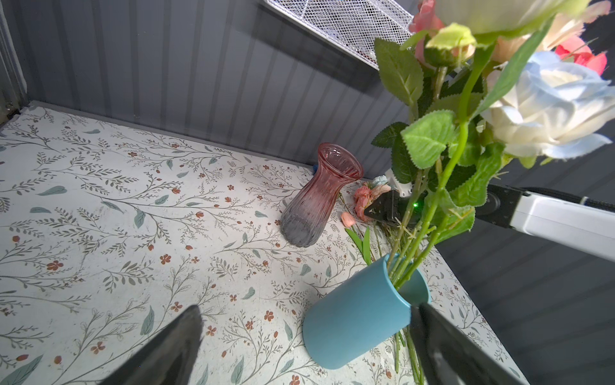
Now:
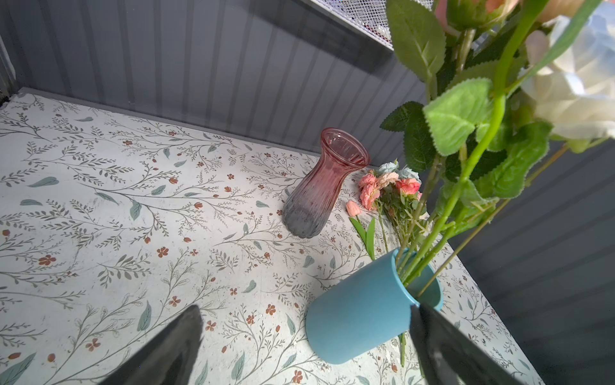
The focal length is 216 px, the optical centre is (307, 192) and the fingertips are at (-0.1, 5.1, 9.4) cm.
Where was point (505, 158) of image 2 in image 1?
[475, 172]
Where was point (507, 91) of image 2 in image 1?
[468, 119]
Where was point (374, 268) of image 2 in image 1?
[368, 273]
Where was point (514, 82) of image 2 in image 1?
[472, 112]
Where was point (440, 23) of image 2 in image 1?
[419, 61]
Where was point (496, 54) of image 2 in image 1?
[461, 88]
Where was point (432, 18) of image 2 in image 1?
[411, 57]
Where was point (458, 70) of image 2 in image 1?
[434, 98]
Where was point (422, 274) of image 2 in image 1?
[411, 278]
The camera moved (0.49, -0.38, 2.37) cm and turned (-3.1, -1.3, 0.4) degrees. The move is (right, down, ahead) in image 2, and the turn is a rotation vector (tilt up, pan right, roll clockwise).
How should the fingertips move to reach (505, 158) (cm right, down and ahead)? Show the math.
In image 1: (475, 172)
Lens distortion: small
Without the rotation = (475, 172) rotated by (3.1, 1.3, -0.4) degrees = (484, 158)
Shift in x = 484 − 505 = -21 px
Pixels from centre = 484 − 307 = 177 px
Depth = (focal length × move right − pixels from centre × move ahead) ÷ shift = (216 × 0.49 − 177 × 2.37) ÷ (-21) = (105.84 − 419.49) ÷ (-21) = -313.65 ÷ (-21) = 14.9 cm
Right of the camera ≈ 13.7 cm
Down from the camera ≈ -2.2 cm
From the fingertips = (right, down, depth) − fingertips = (13.7, -2.2, 14.9) − (-0.1, 5.1, 9.4) = (13.8, -7.3, 5.5) cm
Between the fingers? no
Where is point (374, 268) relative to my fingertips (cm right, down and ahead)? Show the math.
In image 1: (368, 273)
Lens distortion: small
Without the rotation = (368, 273) rotated by (3.1, 1.3, -0.4) degrees = (373, 260)
Shift in y = 260 − 268 = -8 px, too small to triangulate
Depth ≈ 26.3 cm
Right of the camera ≈ 8.1 cm
Down from the camera ≈ 8.6 cm
From the fingertips = (right, down, depth) − fingertips = (8.1, 8.6, 26.3) − (-0.1, 5.1, 9.4) = (8.2, 3.5, 16.9) cm
Between the fingers? no
